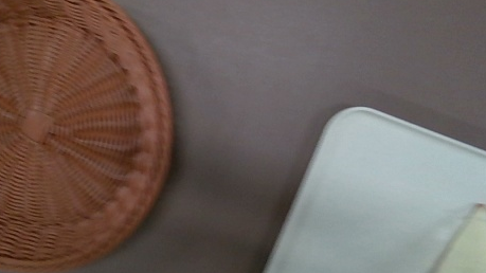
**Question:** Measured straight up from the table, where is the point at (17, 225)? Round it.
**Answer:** 2 centimetres

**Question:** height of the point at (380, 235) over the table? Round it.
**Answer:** 0 centimetres

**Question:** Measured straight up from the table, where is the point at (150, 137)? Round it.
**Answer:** 4 centimetres

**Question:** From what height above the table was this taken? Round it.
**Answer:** 42 centimetres

